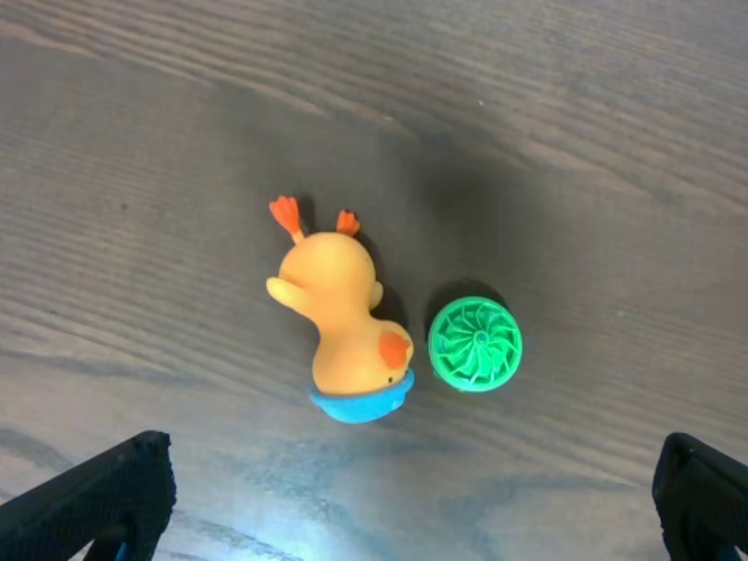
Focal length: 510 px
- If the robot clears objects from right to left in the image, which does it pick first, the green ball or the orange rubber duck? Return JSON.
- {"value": "the green ball"}
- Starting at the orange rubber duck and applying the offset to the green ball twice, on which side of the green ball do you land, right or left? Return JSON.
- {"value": "right"}
